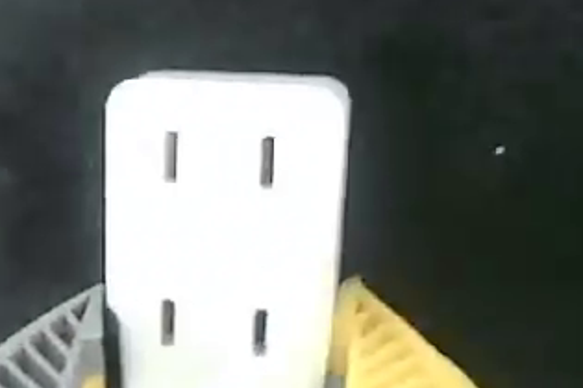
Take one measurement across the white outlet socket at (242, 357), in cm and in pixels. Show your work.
True size ≈ 2.7 cm
Endpoints: (119, 353), (326, 360)
Size in pixels = √((326 - 119)² + (360 - 353)²) = 207 px
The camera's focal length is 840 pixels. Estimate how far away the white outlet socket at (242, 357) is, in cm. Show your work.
Depth = focal length · true size / size in pixels = 840 · 2.7 / 207 = 11.0 cm
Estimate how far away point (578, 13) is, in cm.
10.9
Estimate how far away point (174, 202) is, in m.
0.11
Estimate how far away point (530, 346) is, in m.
0.12
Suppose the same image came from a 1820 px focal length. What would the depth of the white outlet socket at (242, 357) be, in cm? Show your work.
Depth = focal length · true size / size in pixels = 1820 · 2.7 / 207 = 23.7 cm
